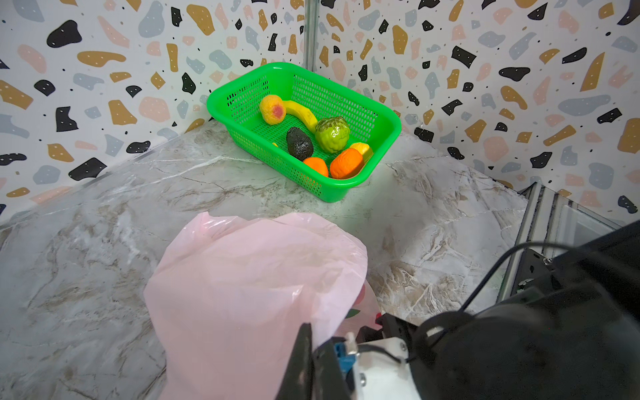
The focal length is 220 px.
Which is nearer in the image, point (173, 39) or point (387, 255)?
point (387, 255)

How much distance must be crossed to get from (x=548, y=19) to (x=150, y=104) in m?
0.797

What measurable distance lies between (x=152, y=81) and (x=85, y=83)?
106 mm

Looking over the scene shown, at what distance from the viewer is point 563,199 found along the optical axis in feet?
1.737

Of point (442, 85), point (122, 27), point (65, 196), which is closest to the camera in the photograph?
point (122, 27)

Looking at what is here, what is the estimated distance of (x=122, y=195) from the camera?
43.6 cm

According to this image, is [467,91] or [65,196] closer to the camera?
[65,196]

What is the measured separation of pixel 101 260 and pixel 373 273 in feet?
1.488

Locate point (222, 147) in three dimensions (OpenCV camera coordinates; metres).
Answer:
(-0.221, -0.142, 0.530)

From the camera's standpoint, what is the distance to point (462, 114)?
576 millimetres

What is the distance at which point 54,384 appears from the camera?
280mm

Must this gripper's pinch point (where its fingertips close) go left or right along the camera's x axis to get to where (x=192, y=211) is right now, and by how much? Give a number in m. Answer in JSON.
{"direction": "left", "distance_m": 0.237}

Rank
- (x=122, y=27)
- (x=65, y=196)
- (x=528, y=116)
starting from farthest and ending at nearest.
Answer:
(x=528, y=116), (x=65, y=196), (x=122, y=27)

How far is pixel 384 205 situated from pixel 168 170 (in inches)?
18.34

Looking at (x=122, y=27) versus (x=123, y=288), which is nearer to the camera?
(x=123, y=288)

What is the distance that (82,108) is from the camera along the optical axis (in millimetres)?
408

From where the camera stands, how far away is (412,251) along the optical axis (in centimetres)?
42.3

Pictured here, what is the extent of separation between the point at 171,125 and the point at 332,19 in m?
0.525

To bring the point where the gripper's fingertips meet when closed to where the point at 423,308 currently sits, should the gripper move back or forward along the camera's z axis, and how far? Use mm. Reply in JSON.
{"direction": "forward", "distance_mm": 274}

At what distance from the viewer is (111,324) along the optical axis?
31.9 centimetres

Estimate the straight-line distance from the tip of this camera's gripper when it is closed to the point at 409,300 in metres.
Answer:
0.331

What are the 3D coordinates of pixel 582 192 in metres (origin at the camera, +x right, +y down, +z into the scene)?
(0.604, -0.042, 0.508)

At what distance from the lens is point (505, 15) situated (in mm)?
442

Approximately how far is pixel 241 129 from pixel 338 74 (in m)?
0.468

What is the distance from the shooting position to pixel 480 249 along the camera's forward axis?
437mm

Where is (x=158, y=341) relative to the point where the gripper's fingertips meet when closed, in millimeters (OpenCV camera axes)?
(-220, 119, 220)

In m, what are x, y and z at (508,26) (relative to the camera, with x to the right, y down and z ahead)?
(0.383, -0.344, 0.447)
